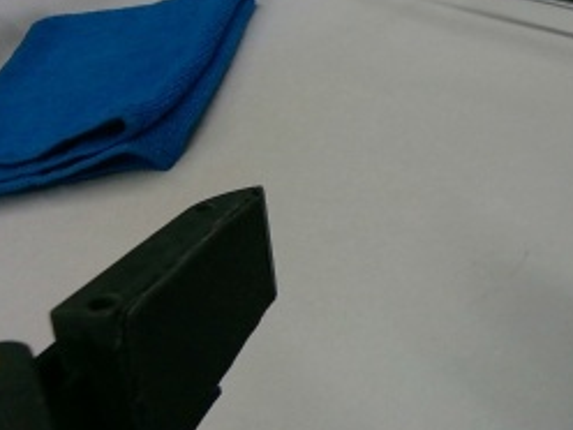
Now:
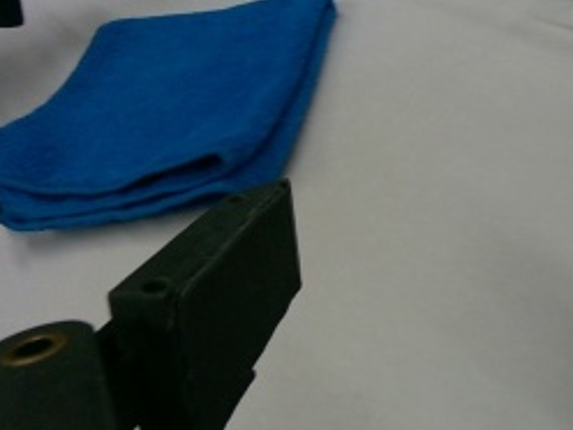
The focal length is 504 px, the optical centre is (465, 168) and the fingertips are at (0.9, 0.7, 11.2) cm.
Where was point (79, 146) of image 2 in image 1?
[7, 125]
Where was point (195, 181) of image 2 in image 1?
[103, 145]
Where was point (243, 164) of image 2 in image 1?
[147, 128]
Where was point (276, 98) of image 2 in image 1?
[184, 73]
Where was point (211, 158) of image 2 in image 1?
[116, 123]
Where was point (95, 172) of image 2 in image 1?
[19, 145]
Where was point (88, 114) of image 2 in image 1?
[19, 98]
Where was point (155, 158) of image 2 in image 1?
[70, 127]
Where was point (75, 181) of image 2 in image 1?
out of view
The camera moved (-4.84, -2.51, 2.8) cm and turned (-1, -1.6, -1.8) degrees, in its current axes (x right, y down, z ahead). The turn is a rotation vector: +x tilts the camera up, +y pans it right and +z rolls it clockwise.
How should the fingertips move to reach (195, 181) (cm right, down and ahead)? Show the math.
Same point in image 1: (103, 145)
Lens distortion: small
With the camera's turn undone = (103, 145) rotated by (1, 1.6, 1.8) degrees = (125, 126)
Disparity in x = 125 − 195 = -70 px
Pixels from centre = 125 − 465 = -340 px
Depth = (focal length × move right − pixels from centre × move ahead) / disparity = (504 × (-4.84) − (-340) × 2.8) / (-70) = (-2439.36 − (-952)) / (-70) = -1487.36 / (-70) = 21.2 cm
Right of the camera = (x − centre x) × depth / focal length = (195 − 465) × 21.2 / 504 = -11.4 cm
Down from the camera = (y − centre y) × depth / focal length = (181 − 168) × 21.2 / 504 = 0.5 cm
From the fingertips = (right, down, depth) − fingertips = (-11.4, 0.5, 21.2) − (0.9, 0.7, 11.2) = (-12.3, -0.2, 10.0) cm
Would the fingertips close on that exact spot? no
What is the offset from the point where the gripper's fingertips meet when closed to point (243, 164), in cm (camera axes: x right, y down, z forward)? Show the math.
Same point in image 1: (147, 128)
Lens distortion: small
With the camera's turn undone = (147, 128) rotated by (1, 1.6, 1.8) degrees = (167, 110)
Disparity in x = 167 − 243 = -76 px
Pixels from centre = 167 − 465 = -298 px
Depth = (focal length × move right − pixels from centre × move ahead) / disparity = (504 × (-4.84) − (-298) × 2.8) / (-76) = (-2439.36 − (-834.4)) / (-76) = -1604.96 / (-76) = 21.1 cm
Right of the camera = (x − centre x) × depth / focal length = (243 − 465) × 21.1 / 504 = -9.3 cm
Down from the camera = (y − centre y) × depth / focal length = (164 − 168) × 21.1 / 504 = -0.2 cm
From the fingertips = (right, down, depth) − fingertips = (-9.3, -0.2, 21.1) − (0.9, 0.7, 11.2) = (-10.2, -0.9, 9.9) cm
Would the fingertips close on that exact spot? no
